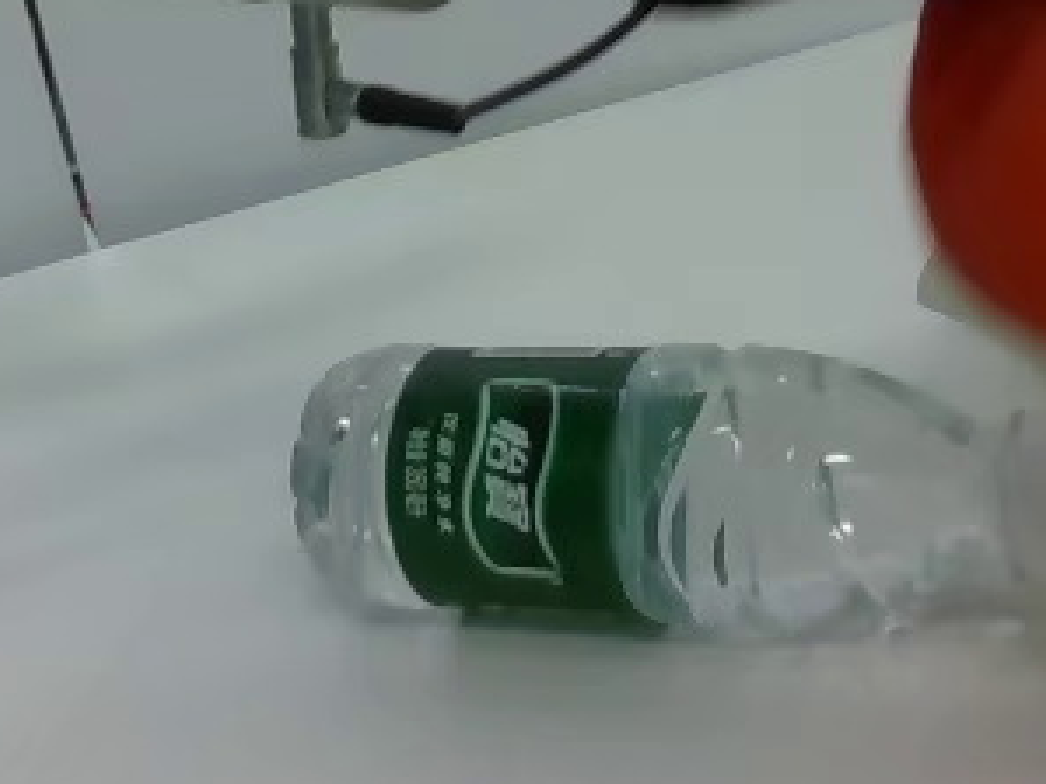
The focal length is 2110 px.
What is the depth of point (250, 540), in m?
0.556
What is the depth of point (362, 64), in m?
0.884
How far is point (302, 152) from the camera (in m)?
0.887
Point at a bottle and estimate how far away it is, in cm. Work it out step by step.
Pixel: (683, 484)
Edge pixels: (708, 348), (708, 631)
Apparent span = 631 - 348 = 283 px
Real span ≈ 6.0 cm
Distance from the camera = focal length * real span / apparent span = 2110 * 6.0 / 283 = 44.7 cm
